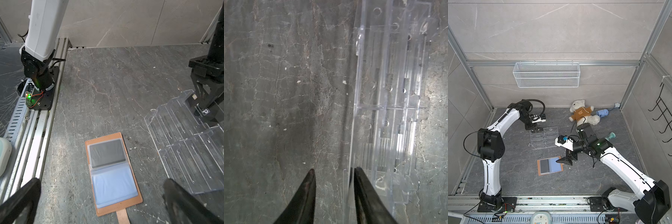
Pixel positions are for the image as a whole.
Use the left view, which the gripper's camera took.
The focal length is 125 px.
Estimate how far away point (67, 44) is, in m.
0.623
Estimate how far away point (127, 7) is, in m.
0.557
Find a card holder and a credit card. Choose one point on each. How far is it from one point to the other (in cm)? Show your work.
Card holder: pixel (117, 204), depth ~ 27.1 cm
Credit card: pixel (205, 112), depth ~ 28.3 cm
Gap across the image ~ 27.5 cm
Depth gap = 28.3 - 27.1 = 1.2 cm
Straight-line distance = sqrt(gap across the image**2 + depth gap**2) = sqrt(27.5**2 + 1.2**2) = 27.5 cm
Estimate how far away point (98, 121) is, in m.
0.385
